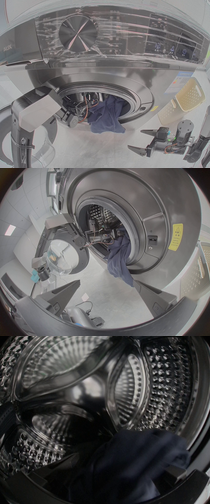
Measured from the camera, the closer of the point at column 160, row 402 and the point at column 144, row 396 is the point at column 160, row 402.
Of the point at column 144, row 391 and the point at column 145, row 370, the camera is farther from the point at column 144, row 391.
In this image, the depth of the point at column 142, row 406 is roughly 276 mm.
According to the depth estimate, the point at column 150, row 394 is 236 mm from the camera.
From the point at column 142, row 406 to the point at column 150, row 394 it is 68 mm.
